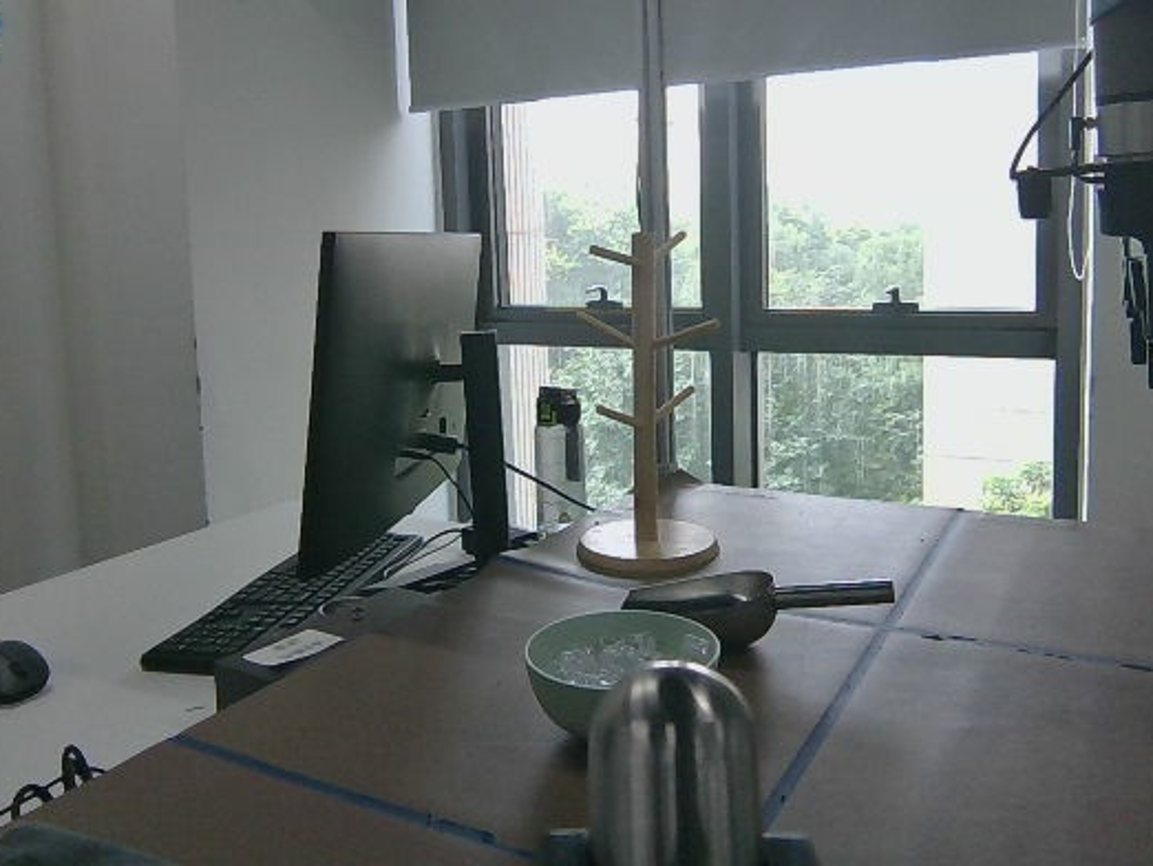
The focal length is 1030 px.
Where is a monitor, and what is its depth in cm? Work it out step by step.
Location: (394, 290)
Endpoints: (379, 536), (402, 232)
Size in pixels = sqrt((402 - 379)^2 + (536 - 232)^2) = 305 px
True size ≈ 31.7 cm
Depth = focal length * true size / size in pixels = 1030 * 31.7 / 305 = 107.1 cm
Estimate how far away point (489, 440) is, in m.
1.17
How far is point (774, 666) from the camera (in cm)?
80.6
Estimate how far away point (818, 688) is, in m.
0.76
